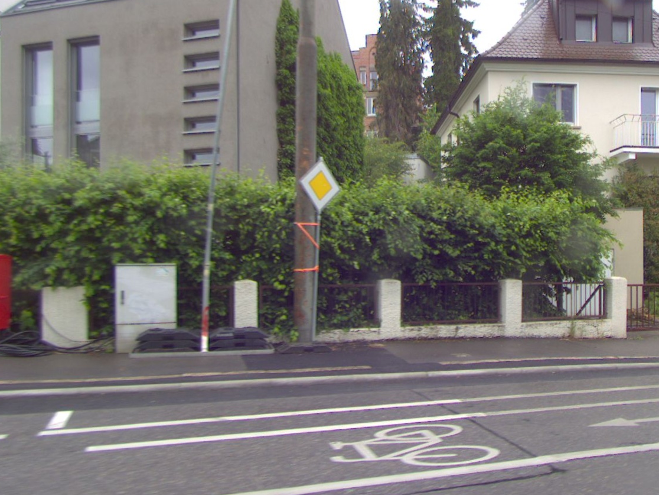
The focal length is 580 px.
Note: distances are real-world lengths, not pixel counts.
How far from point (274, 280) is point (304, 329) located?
3.31 feet

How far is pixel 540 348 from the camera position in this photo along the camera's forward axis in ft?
29.4

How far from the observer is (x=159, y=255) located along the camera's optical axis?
9149 mm

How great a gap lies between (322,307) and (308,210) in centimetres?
227

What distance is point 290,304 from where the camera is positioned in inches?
369

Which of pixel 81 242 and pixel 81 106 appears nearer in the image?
pixel 81 242

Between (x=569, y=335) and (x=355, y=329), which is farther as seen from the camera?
(x=569, y=335)

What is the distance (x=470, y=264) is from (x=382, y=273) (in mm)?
1708

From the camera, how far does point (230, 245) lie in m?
10.3

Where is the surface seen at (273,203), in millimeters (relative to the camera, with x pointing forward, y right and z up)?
(9546, -873, 677)

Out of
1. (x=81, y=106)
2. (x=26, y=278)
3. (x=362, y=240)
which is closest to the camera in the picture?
(x=26, y=278)

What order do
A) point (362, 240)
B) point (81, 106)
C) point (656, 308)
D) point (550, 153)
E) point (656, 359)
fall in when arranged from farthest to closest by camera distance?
point (81, 106) > point (656, 308) > point (550, 153) > point (362, 240) > point (656, 359)

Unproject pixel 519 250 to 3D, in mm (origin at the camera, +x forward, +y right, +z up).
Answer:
(10365, 3499, -46)

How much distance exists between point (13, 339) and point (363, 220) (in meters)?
5.29

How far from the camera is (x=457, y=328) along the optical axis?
1023 centimetres

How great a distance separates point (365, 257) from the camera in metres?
10.1

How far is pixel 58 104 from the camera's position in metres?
17.9

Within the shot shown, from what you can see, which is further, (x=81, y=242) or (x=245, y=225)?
(x=245, y=225)

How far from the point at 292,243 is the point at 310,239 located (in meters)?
0.32

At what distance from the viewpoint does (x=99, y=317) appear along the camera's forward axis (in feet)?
29.8

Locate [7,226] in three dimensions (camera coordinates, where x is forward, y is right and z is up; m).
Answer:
(8.94, -4.52, 0.28)

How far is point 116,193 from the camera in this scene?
8942mm

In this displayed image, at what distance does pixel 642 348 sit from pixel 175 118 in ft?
42.2
